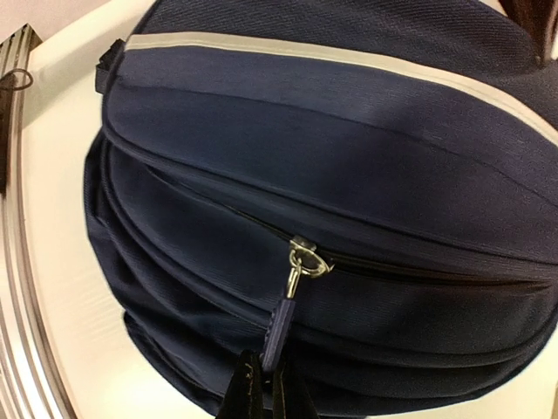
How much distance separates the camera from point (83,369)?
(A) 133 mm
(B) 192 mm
(B) 192 mm
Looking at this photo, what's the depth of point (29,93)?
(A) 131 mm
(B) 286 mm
(B) 286 mm
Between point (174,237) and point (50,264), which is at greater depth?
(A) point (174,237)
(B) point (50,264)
(B) point (50,264)
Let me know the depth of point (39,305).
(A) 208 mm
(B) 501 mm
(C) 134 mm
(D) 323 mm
(A) 208 mm
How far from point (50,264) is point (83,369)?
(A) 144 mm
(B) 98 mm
(B) 98 mm
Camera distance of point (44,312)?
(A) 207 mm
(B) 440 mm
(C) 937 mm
(A) 207 mm
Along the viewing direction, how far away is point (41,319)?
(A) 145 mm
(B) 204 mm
(B) 204 mm
